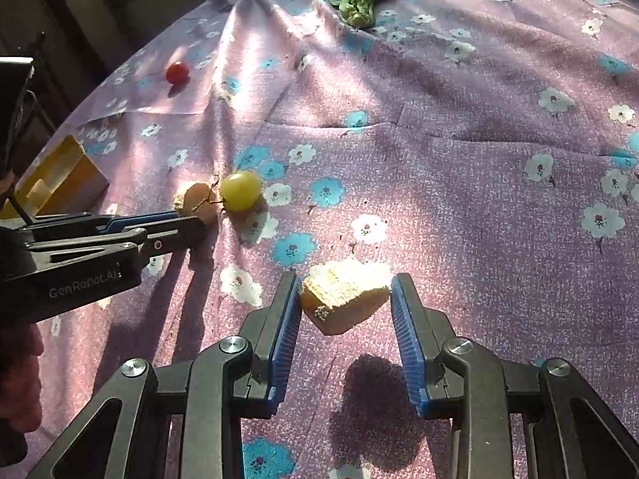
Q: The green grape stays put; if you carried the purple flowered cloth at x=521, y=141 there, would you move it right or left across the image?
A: left
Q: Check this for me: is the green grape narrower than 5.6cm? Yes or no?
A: yes
